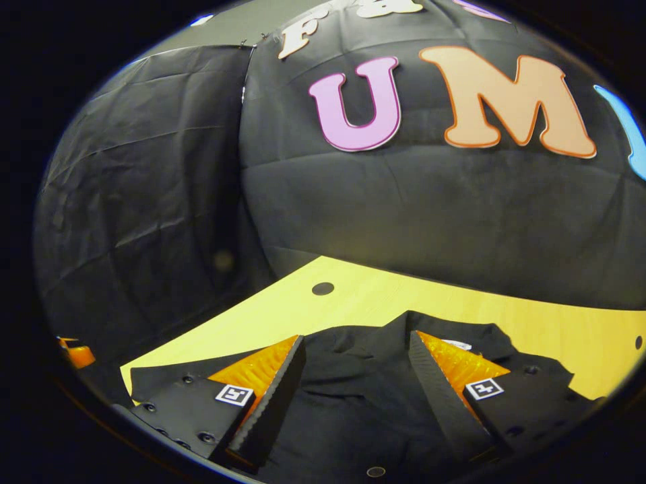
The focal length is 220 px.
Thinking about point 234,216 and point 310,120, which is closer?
point 310,120

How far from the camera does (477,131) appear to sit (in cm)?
33.4

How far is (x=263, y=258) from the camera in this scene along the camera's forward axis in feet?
3.28

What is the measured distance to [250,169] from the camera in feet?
2.66

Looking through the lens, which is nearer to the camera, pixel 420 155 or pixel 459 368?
pixel 459 368

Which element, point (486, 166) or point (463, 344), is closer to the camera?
point (463, 344)

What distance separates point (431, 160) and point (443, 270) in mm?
314

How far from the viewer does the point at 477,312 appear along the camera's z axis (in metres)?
0.31

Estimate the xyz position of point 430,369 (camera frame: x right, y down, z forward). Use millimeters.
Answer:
(56, 77, 90)

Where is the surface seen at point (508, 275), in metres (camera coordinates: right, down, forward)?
(0.432, 0.078, 0.383)

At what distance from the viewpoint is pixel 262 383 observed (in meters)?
0.08

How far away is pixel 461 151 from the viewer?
1.266ft

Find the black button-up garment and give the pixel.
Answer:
(355, 404)

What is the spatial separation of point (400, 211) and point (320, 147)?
314 mm

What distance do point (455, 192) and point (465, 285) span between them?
0.875 ft

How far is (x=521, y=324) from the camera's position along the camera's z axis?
0.24 meters

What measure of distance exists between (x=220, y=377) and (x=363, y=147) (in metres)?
0.59

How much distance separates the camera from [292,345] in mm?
123
